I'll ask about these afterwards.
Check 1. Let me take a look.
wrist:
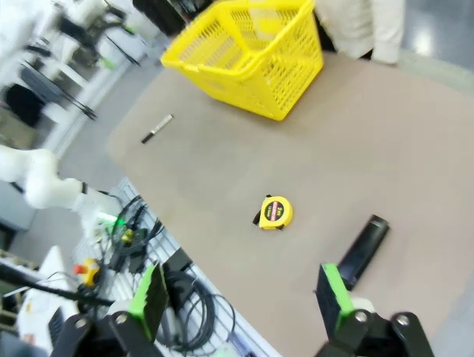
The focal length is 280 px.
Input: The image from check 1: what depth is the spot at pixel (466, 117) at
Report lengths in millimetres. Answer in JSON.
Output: {"answer_mm": 391}
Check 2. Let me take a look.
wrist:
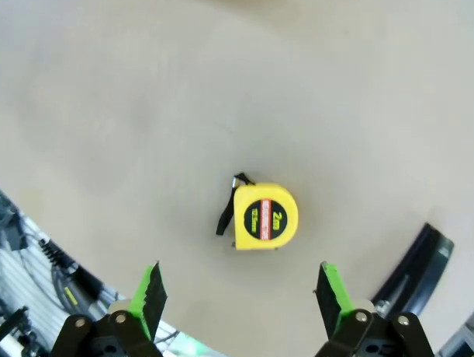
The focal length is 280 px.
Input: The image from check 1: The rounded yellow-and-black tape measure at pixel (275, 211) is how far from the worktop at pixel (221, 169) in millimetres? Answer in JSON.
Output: {"answer_mm": 198}
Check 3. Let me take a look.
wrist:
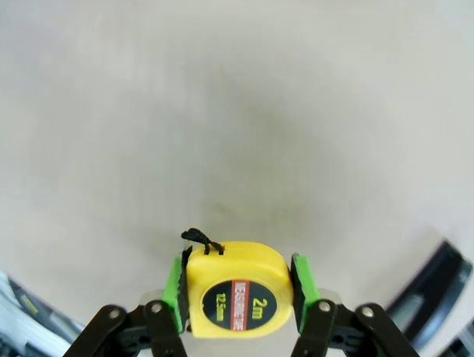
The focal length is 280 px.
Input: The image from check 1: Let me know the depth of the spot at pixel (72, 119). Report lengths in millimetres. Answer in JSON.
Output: {"answer_mm": 3937}
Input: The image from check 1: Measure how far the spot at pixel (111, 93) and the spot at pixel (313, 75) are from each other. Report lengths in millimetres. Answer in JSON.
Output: {"answer_mm": 4143}
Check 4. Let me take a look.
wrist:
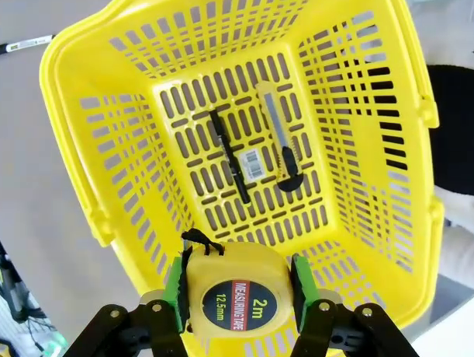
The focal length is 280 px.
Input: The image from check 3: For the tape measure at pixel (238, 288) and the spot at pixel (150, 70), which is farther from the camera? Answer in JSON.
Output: {"answer": "spot at pixel (150, 70)"}
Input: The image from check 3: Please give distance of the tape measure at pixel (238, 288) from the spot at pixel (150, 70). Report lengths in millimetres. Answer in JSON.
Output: {"answer_mm": 129}
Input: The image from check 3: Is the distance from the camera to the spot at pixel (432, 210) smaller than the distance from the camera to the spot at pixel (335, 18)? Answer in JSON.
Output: {"answer": false}
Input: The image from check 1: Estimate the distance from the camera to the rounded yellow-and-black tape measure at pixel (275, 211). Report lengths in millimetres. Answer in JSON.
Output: {"answer_mm": 501}
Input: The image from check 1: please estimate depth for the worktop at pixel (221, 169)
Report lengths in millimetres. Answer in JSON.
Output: {"answer_mm": 650}
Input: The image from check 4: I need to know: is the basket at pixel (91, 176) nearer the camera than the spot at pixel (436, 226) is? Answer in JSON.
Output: {"answer": true}
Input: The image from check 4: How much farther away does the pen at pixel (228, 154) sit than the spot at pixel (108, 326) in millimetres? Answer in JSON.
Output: {"answer_mm": 258}
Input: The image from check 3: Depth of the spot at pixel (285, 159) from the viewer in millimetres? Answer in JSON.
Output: {"answer_mm": 174}
